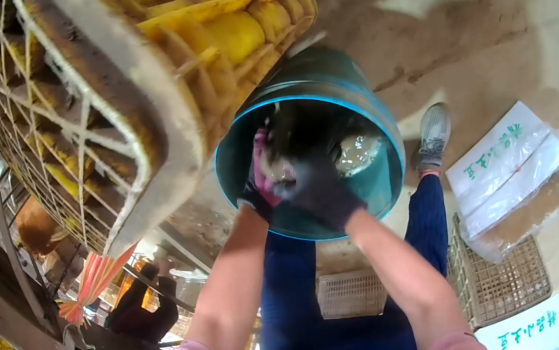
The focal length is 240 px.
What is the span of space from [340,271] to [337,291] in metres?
0.14

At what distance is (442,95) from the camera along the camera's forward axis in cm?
52.5

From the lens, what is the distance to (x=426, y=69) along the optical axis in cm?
50.0

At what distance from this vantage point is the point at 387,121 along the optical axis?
0.29 meters

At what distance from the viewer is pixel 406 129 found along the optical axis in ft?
2.11

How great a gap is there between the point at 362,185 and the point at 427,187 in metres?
0.25

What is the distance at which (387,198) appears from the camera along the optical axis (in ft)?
1.27

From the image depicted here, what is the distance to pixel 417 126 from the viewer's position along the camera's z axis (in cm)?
62.0

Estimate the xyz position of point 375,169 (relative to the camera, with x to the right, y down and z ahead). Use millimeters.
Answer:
(197, -11, 468)

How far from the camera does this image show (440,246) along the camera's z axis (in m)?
0.48

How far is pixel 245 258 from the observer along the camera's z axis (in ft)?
1.10

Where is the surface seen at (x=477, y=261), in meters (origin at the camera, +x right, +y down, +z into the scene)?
(0.722, 0.328, 0.612)

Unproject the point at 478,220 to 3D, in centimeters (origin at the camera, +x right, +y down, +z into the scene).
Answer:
(53.0, 12.6, 47.0)

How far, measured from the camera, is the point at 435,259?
0.46m
